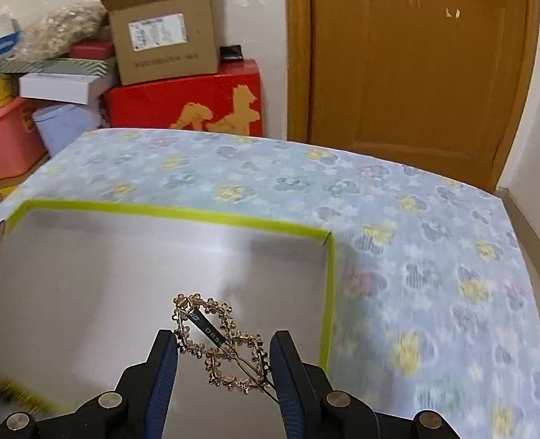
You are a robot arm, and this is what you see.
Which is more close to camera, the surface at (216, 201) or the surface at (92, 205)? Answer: the surface at (92, 205)
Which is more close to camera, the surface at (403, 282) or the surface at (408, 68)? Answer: the surface at (403, 282)
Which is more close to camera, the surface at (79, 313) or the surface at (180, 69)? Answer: the surface at (79, 313)
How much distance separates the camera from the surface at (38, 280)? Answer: 20.0 centimeters or so.
